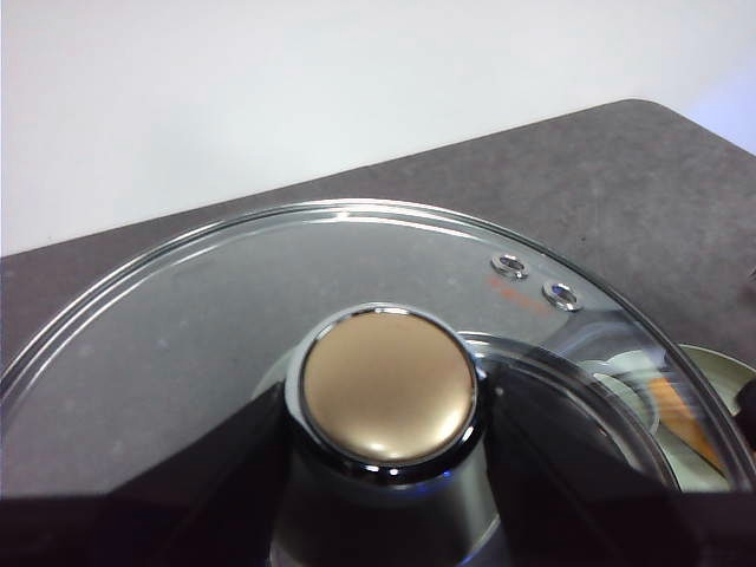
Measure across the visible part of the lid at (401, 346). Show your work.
True size ≈ 20.5 cm
Edge pixels: (25, 350), (671, 344)
Size in the image = √((671 - 25)² + (350 - 344)²) = 646 px
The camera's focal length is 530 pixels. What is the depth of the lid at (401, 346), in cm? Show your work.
Distance = focal length × true size / size in the image = 530 × 20.5 / 646 = 16.8 cm
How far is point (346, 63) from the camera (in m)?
0.710
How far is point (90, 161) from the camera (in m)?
0.642
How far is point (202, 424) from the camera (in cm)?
15.1
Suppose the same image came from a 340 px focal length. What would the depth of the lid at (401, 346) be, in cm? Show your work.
Distance = focal length × true size / size in the image = 340 × 20.5 / 646 = 10.8 cm
